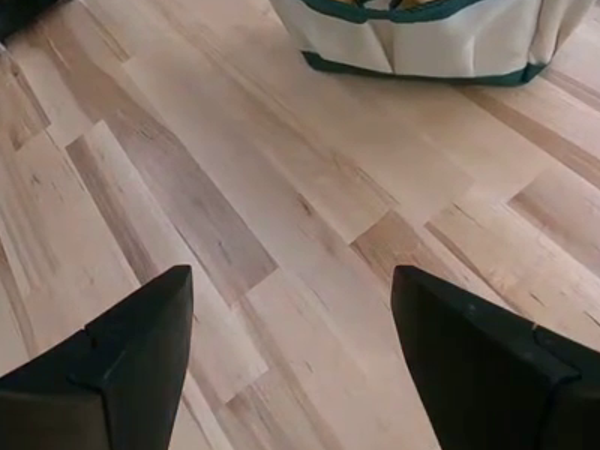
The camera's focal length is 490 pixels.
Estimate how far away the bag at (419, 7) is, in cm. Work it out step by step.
Real size ~ 18.9 cm
Opposite edges: (273, 7), (590, 7)
Apparent size = 590 - 273 = 317 px
Distance from the camera = focal length * real size / apparent size = 490 * 18.9 / 317 = 29.2 cm
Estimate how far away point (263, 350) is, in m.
0.31
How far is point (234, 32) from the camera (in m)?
0.45
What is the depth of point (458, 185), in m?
0.32
